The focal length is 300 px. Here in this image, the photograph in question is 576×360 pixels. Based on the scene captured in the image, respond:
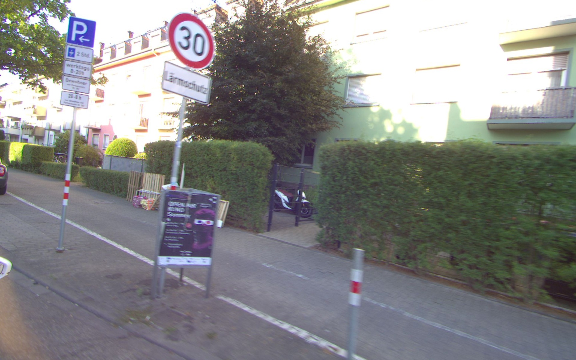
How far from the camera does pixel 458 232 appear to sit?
519 centimetres

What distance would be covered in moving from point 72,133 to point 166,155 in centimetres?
2770

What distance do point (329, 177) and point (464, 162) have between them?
2580 mm

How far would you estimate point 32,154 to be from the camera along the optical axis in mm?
18140

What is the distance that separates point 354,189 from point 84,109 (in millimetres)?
5005

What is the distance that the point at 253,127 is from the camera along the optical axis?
10.9 meters

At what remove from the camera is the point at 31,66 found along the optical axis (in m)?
12.1

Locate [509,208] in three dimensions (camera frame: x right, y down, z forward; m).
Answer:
(3.45, 0.31, 4.64)

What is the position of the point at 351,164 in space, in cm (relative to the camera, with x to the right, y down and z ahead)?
(127, -46, 607)

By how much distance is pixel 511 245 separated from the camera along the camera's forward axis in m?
4.64

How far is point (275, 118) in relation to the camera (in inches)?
442

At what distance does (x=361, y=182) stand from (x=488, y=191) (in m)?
2.17

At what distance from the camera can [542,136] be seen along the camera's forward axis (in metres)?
10.0

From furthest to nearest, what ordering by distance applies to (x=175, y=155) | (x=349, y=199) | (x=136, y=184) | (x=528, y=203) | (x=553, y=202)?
(x=136, y=184) > (x=175, y=155) > (x=349, y=199) > (x=528, y=203) > (x=553, y=202)

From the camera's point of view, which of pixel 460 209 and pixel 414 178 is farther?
pixel 414 178

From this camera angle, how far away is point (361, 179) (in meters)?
6.00

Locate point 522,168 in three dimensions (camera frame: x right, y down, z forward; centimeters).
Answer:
(351, -28, 446)

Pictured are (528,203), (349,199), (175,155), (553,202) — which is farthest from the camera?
(175,155)

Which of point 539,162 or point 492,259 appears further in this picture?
point 492,259

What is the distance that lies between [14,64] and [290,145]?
11288 millimetres

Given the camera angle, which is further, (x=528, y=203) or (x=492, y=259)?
(x=492, y=259)

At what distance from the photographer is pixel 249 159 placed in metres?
7.63

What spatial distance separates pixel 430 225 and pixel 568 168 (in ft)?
6.57
